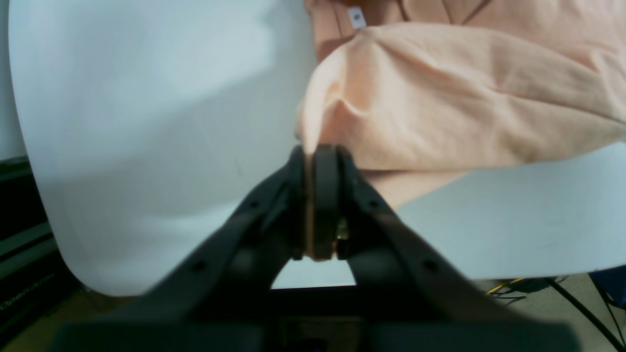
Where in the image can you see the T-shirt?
(440, 102)

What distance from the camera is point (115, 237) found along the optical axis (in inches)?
9.62

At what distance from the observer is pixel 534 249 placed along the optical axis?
0.628ft

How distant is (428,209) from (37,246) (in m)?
0.982

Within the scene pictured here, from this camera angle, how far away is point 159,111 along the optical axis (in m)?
0.206

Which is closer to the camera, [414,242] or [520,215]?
[414,242]

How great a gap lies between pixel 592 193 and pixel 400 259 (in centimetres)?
20.0

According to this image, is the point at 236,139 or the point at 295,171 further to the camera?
the point at 236,139

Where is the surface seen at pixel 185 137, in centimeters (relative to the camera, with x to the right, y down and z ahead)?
(-10.4, -3.2, 20.7)

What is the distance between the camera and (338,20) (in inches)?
6.63

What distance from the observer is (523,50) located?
0.480 feet

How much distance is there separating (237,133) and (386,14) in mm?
128

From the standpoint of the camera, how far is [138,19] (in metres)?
0.191

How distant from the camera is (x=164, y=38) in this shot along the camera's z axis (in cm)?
19.1

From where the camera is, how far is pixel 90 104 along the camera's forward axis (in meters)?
0.216

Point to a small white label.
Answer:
[357, 17]

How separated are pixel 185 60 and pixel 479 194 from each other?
23.3 centimetres

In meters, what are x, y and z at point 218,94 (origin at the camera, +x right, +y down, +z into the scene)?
(-0.073, -0.062, 0.194)

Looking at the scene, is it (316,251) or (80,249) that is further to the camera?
(80,249)
